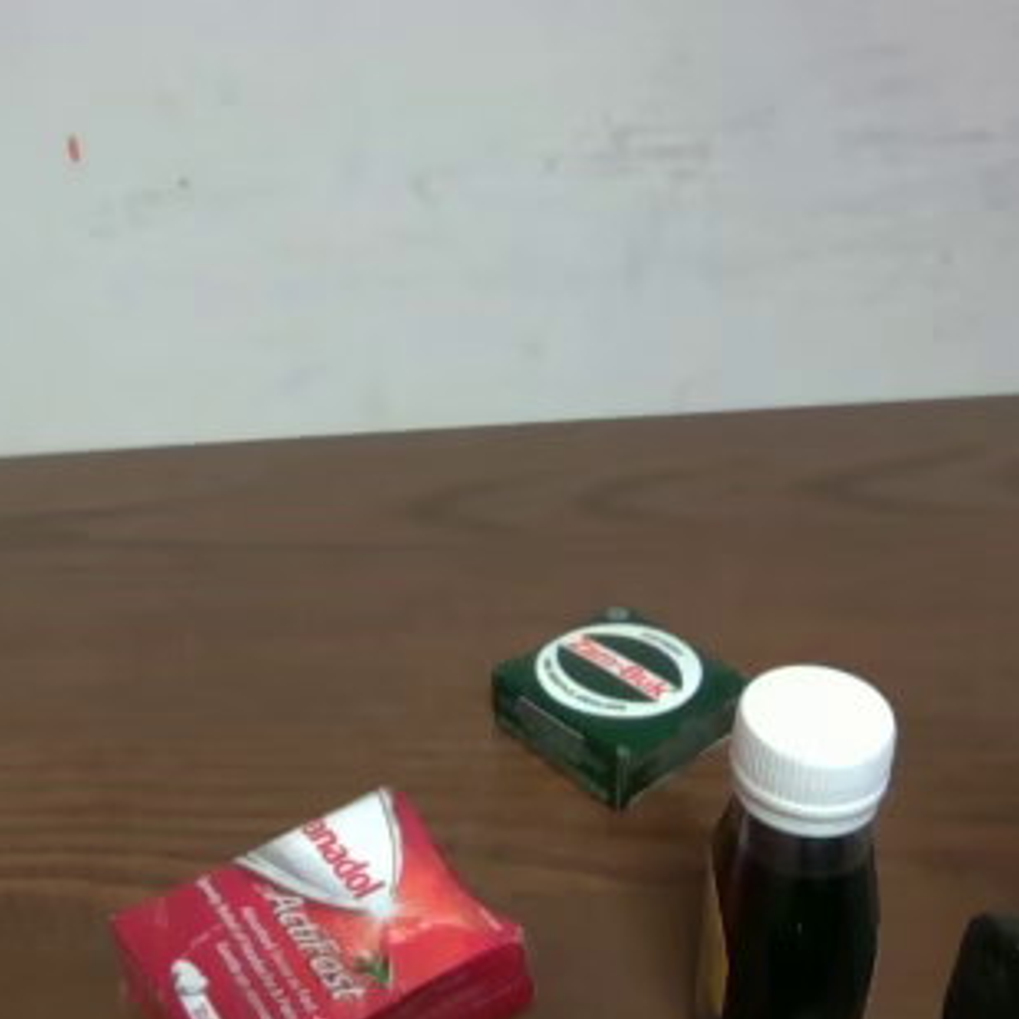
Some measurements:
Q: Looking at this photo's reflection in a mirror, which side of the picture is the red box at (321,961) on, left or right? Answer in JSON.
A: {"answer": "right"}
Q: To describe the green box at (615,697) compared to the white ribbed cap at (812,746) in real life, which word is accurate, bigger or smaller? Answer in JSON.
A: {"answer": "bigger"}
Q: If a hook dragged the red box at (321,961) horizontally until it lined up with the picture's centre, would it move left or right? Answer in JSON.
A: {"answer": "right"}
